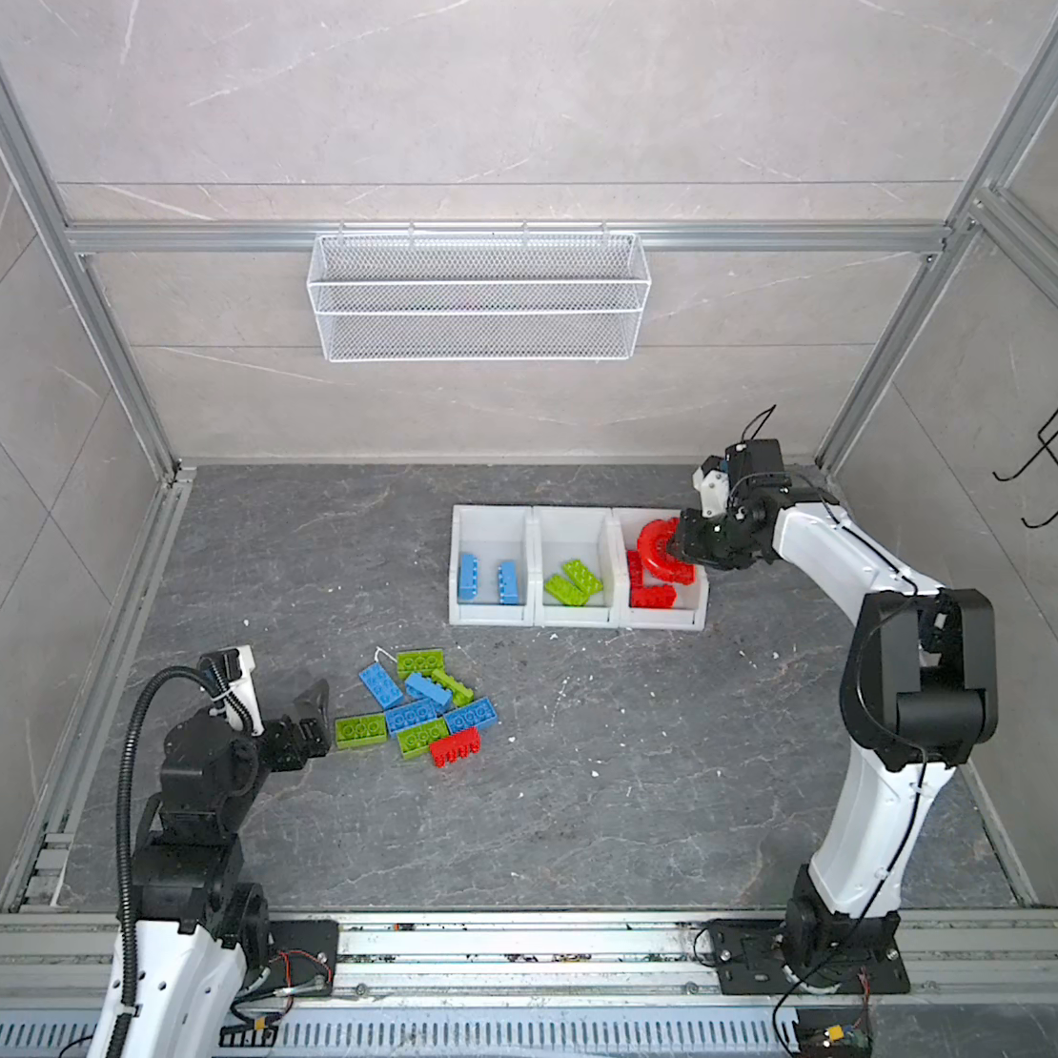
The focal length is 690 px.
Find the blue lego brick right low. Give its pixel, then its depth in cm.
(509, 583), 103.1 cm
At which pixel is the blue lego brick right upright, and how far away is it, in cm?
(469, 564), 105.1 cm
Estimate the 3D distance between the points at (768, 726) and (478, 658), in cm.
39.8
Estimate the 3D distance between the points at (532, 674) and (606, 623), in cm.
13.0
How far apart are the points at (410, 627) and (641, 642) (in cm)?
33.7
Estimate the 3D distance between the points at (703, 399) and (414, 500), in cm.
52.3
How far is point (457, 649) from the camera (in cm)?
99.8
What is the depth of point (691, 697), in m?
0.953
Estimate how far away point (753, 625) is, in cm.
102.8
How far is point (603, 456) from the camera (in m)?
1.274
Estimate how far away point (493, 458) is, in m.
1.266
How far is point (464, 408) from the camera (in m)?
1.188
